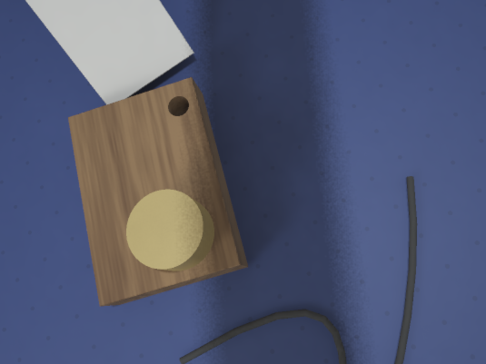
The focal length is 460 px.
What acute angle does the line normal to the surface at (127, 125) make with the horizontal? 90°.
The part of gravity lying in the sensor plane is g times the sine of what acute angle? 17°.
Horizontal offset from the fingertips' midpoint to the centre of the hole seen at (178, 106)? 16 cm.
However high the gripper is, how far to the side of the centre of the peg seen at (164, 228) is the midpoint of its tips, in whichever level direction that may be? 10 cm.
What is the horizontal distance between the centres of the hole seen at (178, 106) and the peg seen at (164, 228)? 8 cm.
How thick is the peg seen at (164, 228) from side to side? 4 cm.
